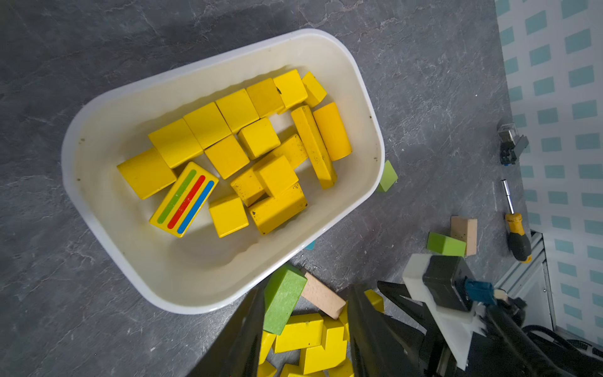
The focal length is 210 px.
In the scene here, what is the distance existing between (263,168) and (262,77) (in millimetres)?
91

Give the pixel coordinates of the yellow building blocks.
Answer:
(258, 140)

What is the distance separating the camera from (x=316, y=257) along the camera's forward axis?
0.270 metres

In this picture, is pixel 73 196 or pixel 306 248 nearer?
pixel 73 196

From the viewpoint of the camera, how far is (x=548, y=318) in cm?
55.6

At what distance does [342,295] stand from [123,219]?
0.256 m

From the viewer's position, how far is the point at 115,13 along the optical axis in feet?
0.605

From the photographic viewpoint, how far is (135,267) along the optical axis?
14.3 cm

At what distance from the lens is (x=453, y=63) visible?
381 mm

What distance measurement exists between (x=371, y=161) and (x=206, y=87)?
0.177 meters

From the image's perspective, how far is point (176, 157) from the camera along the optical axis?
6.98 inches

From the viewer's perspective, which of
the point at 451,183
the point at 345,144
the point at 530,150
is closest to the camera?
the point at 345,144

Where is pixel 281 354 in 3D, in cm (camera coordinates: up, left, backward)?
(-19.3, 2.8, -25.4)

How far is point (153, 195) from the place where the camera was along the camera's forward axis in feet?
0.623

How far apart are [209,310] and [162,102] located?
155mm

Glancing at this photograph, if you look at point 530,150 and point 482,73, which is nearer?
point 482,73

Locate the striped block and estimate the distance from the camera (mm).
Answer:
[184, 199], 180 mm

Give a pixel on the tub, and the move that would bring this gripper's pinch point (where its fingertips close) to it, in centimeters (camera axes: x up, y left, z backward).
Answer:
(209,294), offset (-3.4, 7.7, -7.6)

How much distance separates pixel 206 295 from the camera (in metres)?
0.170

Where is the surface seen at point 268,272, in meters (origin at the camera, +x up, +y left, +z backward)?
(-0.070, 0.030, -0.177)
